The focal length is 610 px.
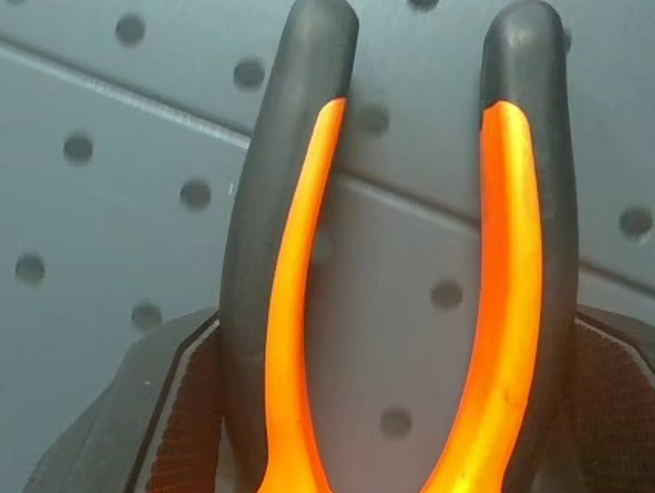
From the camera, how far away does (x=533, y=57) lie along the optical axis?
0.094 meters

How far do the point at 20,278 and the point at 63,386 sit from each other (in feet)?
0.073

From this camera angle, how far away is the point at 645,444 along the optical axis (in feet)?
0.234

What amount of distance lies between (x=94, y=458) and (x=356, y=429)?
0.176 feet

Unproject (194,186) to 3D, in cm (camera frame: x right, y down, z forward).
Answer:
(-2.5, -1.1, 11.5)

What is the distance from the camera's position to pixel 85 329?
11.3 centimetres

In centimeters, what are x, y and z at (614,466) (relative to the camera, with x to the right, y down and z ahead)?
(3.8, 2.9, 7.8)

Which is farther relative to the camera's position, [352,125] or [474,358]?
[352,125]

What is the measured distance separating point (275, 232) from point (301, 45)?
30 mm

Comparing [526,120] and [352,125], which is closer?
[526,120]

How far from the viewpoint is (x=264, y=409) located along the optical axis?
0.086 metres

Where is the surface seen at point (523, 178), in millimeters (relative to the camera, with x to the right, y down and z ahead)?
(29, -10, 89)

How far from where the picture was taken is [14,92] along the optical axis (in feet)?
0.390

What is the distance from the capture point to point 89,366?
0.112 meters

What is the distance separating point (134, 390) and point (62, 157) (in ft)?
0.208

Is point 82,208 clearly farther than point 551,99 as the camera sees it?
Yes

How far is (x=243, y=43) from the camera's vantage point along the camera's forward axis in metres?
0.118

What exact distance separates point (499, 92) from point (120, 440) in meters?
0.072

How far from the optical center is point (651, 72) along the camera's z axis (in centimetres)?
11.4

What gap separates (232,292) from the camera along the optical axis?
0.286 feet

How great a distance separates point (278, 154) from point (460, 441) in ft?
0.163
